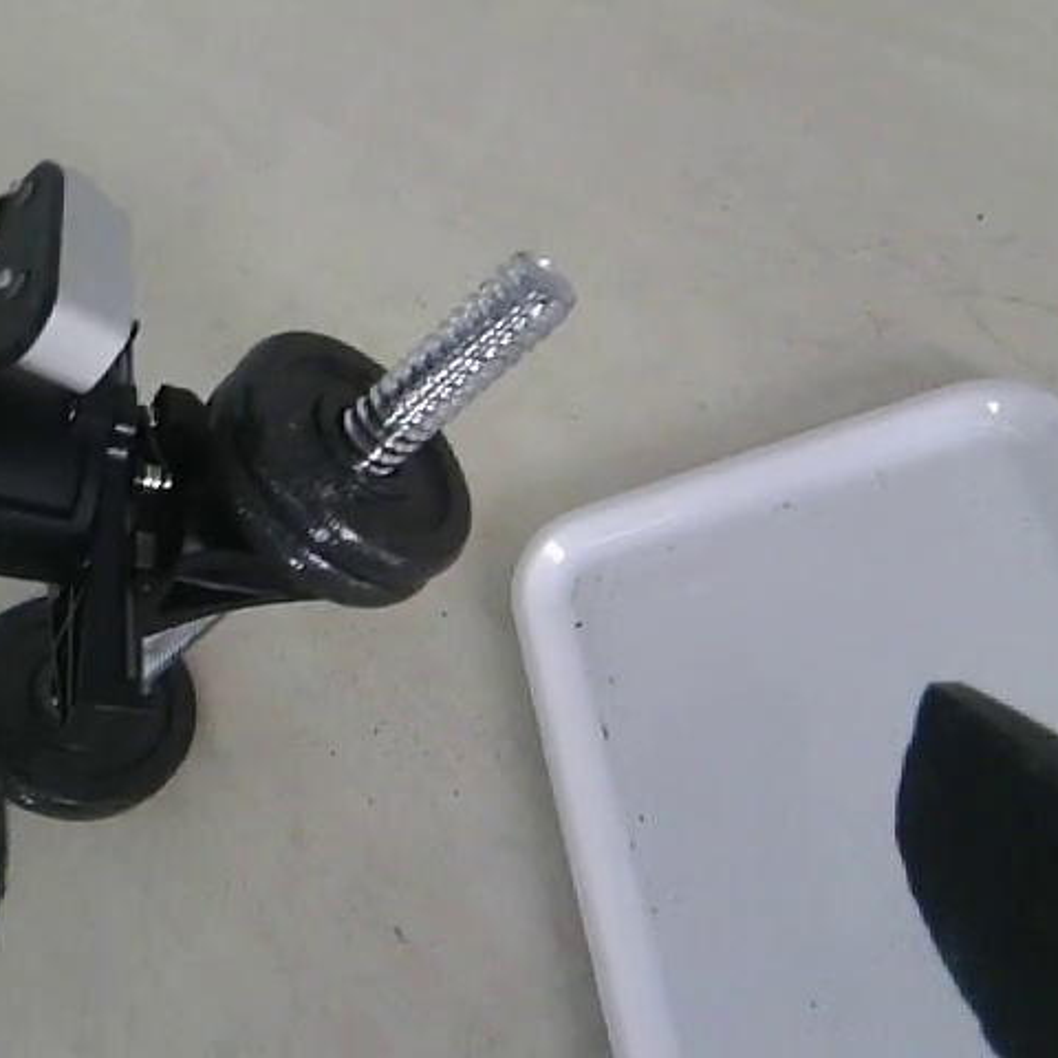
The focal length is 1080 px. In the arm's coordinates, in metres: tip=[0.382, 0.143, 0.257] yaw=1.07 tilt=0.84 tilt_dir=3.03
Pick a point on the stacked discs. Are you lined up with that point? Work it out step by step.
Stacked discs: pixel (327, 472)
Where the gripper would land if it went straight down: (757, 899)
Error right in the picture ≈ -0.082 m
Error up in the picture ≈ 0.100 m
Picture right, in the arm's axes = (cos(yaw), sin(yaw)) = (cos(1.07), sin(1.07)) = (0.480, 0.877)
Picture up, in the arm's axes = (-sin(yaw), cos(yaw)) = (-0.877, 0.480)
Move = error right × picture right + error up × picture up = -0.082 × (0.480, 0.877) + 0.100 × (-0.877, 0.480) = (-0.127, -0.024) m
New position = tip + move = (0.382, 0.143) + (-0.127, -0.024) = (0.255, 0.119) m
Distance to move = √((-0.127)² + (-0.024)²) = 0.129 m
Lined up (within 0.02 m)? 0.129 ≥ 0.02, so no
